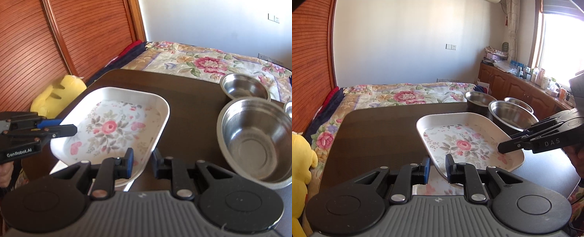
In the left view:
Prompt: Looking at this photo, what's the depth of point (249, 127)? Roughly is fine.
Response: 23 centimeters.

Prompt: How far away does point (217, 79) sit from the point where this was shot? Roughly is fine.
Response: 81 centimeters.

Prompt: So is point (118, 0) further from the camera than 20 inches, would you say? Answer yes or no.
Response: Yes.

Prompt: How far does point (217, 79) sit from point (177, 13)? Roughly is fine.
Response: 143 centimeters.

